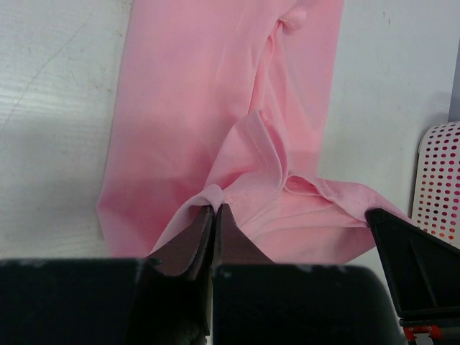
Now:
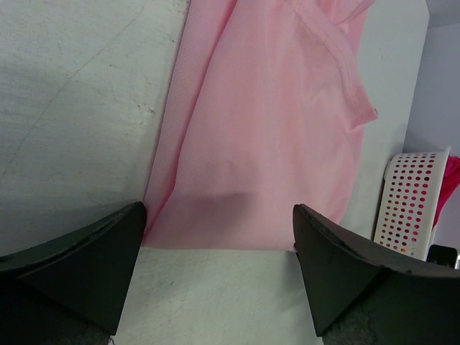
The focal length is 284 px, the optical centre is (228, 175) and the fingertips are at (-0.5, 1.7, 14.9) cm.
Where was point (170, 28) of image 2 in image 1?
[117, 26]
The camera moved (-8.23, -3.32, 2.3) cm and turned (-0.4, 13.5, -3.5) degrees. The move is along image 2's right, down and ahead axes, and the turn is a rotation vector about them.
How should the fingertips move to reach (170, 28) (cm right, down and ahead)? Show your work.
Match in image 1: (117, 26)
Lens distortion: small
With the camera's turn undone = (117, 26) rotated by (0.4, -13.5, 3.5) degrees = (41, -6)
Shift in x = 41 - 170 = -129 px
Pixels from centre = 41 - 228 = -187 px
Depth = (focal length · move right - pixels from centre · move ahead) / shift = (284 · (-8.23) - (-187) · 2.3) / (-129) = (-2337.32 - (-430.1)) / (-129) = -1907.22 / (-129) = 14.8 cm
Right of the camera = (x - centre x) · depth / focal length = (170 - 228) · 14.8 / 284 = -3.0 cm
Down from the camera = (y - centre y) · depth / focal length = (28 - 175) · 14.8 / 284 = -7.7 cm
Offset = (right, down, depth) - fingertips = (-3.0, -7.7, 14.8) - (-0.5, 1.7, 14.9) = (-2.5, -9.4, -0.1) cm
Between the fingers? no
